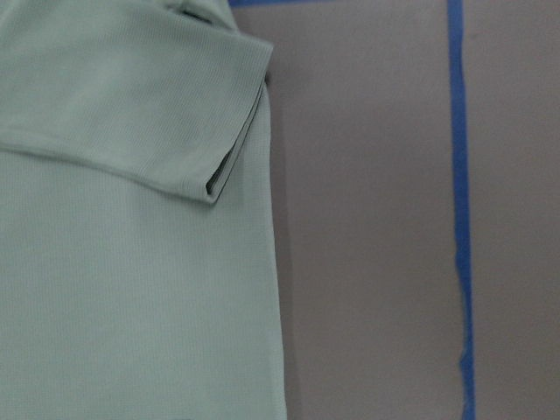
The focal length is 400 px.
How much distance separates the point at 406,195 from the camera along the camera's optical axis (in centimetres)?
27.0

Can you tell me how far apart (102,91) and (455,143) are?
0.249 metres

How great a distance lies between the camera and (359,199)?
0.896 feet

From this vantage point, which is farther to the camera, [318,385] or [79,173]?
[79,173]

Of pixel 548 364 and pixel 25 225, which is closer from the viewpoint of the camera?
pixel 548 364

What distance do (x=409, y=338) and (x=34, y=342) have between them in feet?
0.872

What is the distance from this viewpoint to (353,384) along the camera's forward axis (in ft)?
0.885

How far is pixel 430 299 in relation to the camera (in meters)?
0.266

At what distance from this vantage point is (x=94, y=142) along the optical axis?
29.1 centimetres

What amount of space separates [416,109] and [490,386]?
0.187 m

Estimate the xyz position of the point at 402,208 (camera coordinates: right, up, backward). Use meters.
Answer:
(0.081, 0.000, -0.270)

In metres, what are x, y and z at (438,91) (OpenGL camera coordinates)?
(0.105, 0.078, -0.269)

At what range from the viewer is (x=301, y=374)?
274 mm

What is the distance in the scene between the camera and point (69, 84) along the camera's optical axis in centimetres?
29.5

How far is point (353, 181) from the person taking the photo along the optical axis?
0.274 metres

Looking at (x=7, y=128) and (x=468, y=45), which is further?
(x=7, y=128)

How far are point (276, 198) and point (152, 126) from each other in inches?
4.01

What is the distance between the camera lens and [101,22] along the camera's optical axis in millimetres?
294

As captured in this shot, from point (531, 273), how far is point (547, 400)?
0.081 metres

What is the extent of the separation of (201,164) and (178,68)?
0.236ft

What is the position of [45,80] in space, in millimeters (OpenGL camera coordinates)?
(-174, 94, -297)
